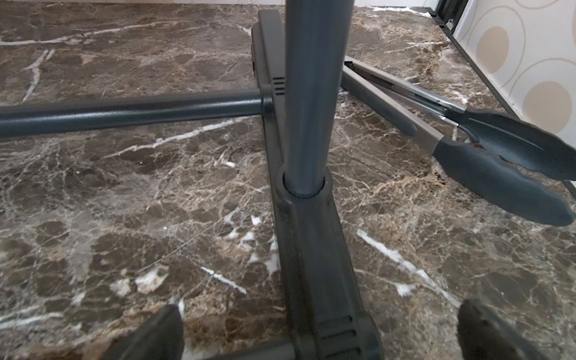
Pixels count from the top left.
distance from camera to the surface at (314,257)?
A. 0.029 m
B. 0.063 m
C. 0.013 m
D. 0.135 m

D. 0.135 m

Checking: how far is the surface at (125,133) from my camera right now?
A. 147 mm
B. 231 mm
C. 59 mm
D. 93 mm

B. 231 mm

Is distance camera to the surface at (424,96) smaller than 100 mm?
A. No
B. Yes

A. No

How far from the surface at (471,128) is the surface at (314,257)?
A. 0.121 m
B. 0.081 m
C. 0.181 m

C. 0.181 m

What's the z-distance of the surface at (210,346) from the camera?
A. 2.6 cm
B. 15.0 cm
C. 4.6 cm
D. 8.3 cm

B. 15.0 cm

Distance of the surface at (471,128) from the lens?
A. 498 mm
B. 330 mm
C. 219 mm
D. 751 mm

C. 219 mm

